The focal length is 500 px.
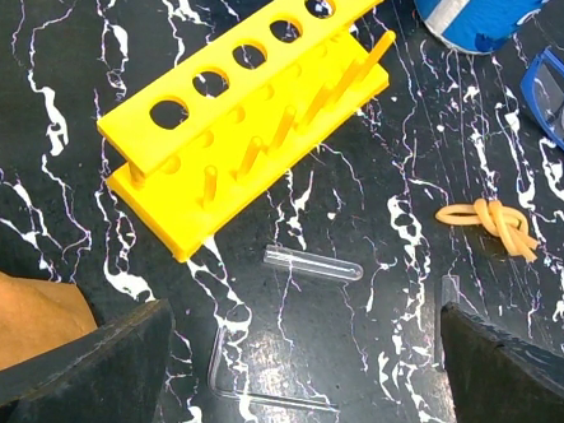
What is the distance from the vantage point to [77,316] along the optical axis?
11.53 inches

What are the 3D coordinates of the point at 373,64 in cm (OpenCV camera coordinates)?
(7.0, -11.1, 38.0)

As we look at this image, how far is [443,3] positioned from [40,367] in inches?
17.45

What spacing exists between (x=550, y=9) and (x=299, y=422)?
481 millimetres

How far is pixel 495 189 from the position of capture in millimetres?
434

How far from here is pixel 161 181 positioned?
1.162 feet

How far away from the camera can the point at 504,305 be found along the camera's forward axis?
1.318 ft

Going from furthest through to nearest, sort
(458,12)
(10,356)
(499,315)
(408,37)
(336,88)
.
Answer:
(408,37)
(458,12)
(499,315)
(336,88)
(10,356)

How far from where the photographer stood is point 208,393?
1.088 feet

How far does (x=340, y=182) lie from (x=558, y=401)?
33.1cm

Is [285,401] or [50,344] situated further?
[285,401]

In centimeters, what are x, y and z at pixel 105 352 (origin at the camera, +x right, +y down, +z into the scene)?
(-3.6, 2.9, 10.1)

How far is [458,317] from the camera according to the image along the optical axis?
0.126 metres

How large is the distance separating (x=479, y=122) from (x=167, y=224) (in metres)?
0.294

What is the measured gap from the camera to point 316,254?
378 millimetres

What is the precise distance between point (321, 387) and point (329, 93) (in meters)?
0.207

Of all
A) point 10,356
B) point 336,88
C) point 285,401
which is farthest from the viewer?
point 336,88

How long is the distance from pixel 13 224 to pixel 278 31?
25.5cm

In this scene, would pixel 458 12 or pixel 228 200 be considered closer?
pixel 228 200

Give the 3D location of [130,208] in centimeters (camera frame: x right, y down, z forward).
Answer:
(-10.7, -0.2, 35.8)

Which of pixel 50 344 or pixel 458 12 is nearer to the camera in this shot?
pixel 50 344

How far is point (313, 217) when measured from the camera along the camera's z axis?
386mm

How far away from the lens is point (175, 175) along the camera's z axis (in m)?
0.357
